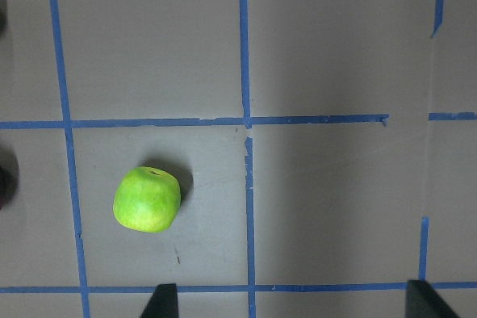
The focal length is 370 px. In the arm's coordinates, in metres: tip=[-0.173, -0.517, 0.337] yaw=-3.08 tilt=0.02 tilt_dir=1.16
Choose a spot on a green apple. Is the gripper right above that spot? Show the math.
Green apple: at (147, 199)
Spot straight below the gripper: (273, 165)
Error right in the image ≈ -0.150 m
Error up in the image ≈ -0.027 m
Image right, in the arm's axes = (cos(yaw), sin(yaw)) = (cos(-3.08), sin(-3.08)) = (-0.998, -0.062)
Image up, in the arm's axes = (-sin(yaw), cos(yaw)) = (0.062, -0.998)
Move = error right * image right + error up * image up = -0.150 * (-0.998, -0.062) + (-0.027) * (0.062, -0.998) = (0.148, 0.036) m
New position = tip + move = (-0.173, -0.517) + (0.148, 0.036) = (-0.025, -0.481) m
Length of the move = sqrt(0.148^2 + 0.036^2) = 0.152 m
Lined up (within 0.02 m)? 0.152 >= 0.02, so no
